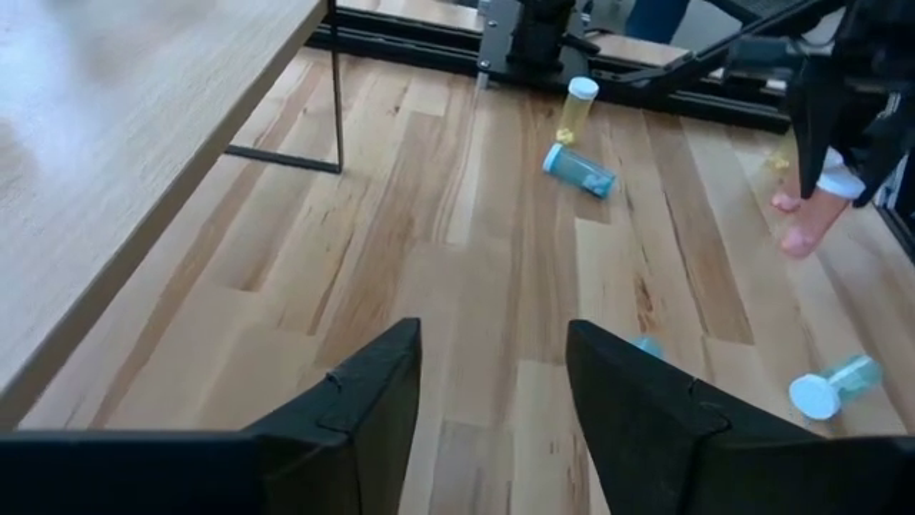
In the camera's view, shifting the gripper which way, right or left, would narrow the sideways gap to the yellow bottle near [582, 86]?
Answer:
right
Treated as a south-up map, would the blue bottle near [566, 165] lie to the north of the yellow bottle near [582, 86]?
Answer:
yes
